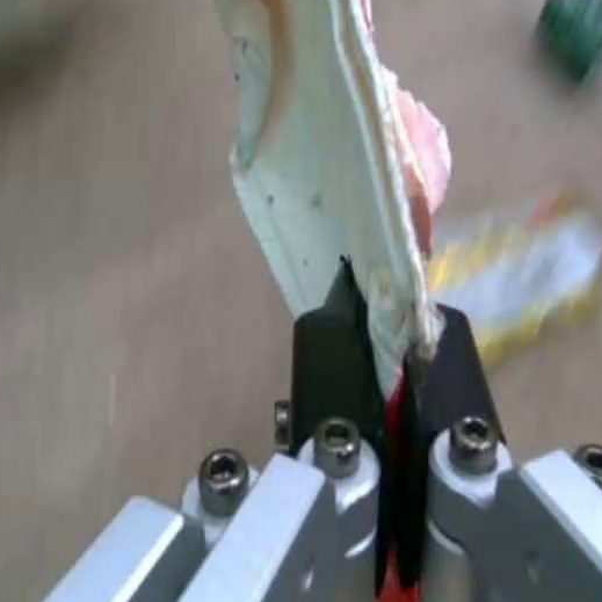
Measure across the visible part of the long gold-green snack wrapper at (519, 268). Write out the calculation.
Real size ≈ 8.1 cm
Edges: (485, 212), (551, 319)
Size in the image = sqrt((551 - 485)^2 + (319 - 212)^2) = 126 px
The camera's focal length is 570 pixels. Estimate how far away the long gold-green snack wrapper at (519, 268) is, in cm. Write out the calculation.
Depth = focal length * real size / size in the image = 570 * 8.1 / 126 = 36.6 cm
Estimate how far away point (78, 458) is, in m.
0.281
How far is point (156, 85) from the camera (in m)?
0.419
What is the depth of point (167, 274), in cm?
34.2
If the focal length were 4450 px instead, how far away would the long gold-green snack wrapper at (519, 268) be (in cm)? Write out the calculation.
Depth = focal length * real size / size in the image = 4450 * 8.1 / 126 = 286.1 cm
